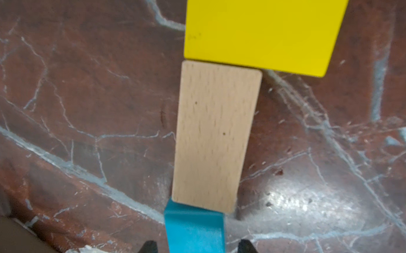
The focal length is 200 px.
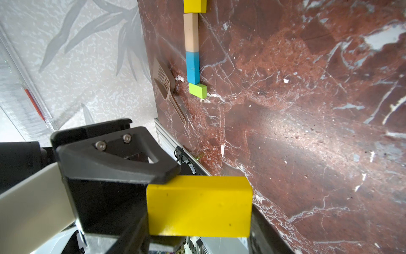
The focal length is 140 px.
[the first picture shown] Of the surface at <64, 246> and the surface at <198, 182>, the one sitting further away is the surface at <64, 246>.
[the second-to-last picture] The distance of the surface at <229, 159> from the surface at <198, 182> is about 0.7 in.
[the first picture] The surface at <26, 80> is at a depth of 3.9 in.
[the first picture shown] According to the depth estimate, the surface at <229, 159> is 3.2 in from the camera.
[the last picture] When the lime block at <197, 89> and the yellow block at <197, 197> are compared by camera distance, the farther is the lime block.
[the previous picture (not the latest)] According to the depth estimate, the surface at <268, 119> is 3.5 in from the camera.
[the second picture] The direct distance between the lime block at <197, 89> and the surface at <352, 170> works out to 10.5 in.
